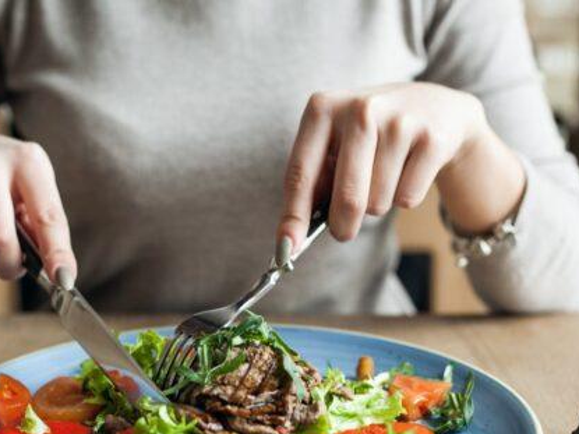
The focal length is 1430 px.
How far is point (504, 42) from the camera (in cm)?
86.7
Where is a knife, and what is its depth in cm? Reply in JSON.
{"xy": [87, 325], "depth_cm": 61.8}
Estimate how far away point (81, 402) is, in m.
0.637
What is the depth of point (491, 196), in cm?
77.8
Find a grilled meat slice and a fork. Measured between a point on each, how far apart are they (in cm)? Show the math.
Grilled meat slice: at (260, 397), depth ≈ 60.8 cm
Fork: at (230, 311), depth ≈ 65.7 cm
Difference in the image plane ≈ 3.9 cm
Depth difference = 65.7 - 60.8 = 4.9 cm
Straight-line distance = √(difference in the image plane² + depth difference²) = √(3.9² + 4.9²) = 6.3 cm
